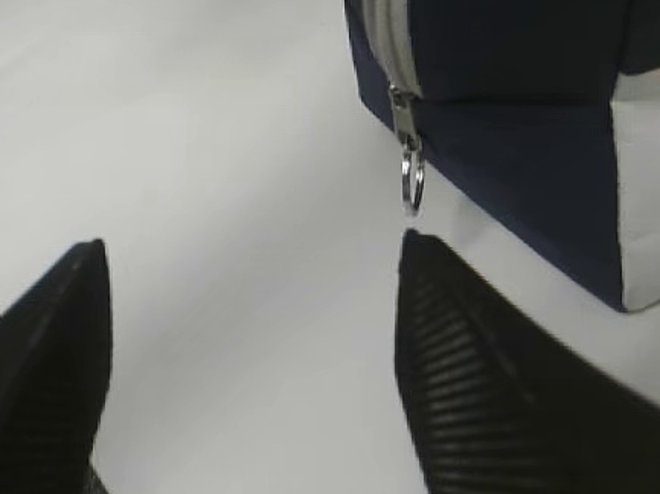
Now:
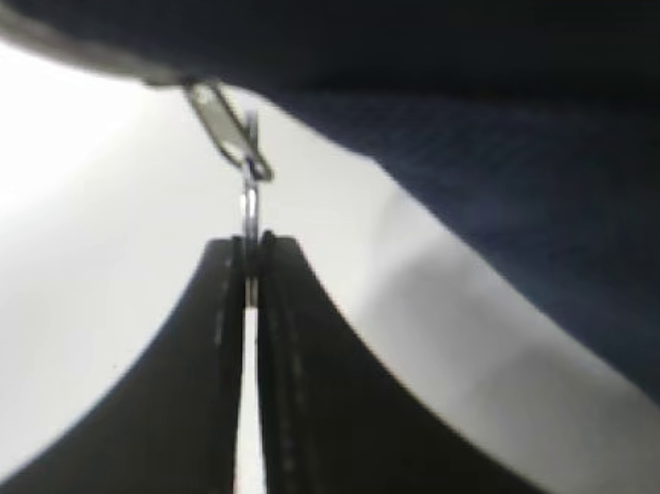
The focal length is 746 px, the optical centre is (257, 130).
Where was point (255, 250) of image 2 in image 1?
on the gripper
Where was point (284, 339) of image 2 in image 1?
on the gripper
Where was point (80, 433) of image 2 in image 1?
on the gripper
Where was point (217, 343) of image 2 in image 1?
on the gripper
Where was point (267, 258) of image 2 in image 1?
on the gripper
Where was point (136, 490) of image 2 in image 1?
on the gripper
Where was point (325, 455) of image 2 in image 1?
on the gripper
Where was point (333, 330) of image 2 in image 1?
on the gripper
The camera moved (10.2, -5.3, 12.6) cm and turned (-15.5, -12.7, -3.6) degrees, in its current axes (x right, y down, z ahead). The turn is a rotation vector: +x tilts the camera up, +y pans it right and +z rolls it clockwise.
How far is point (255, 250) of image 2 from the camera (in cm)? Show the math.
In image 1: it moves with the camera, so can't triangulate
Estimated depth ≈ 11.0 cm
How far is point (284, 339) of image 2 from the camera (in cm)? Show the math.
In image 1: it moves with the camera, so can't triangulate
Estimated depth ≈ 8.7 cm
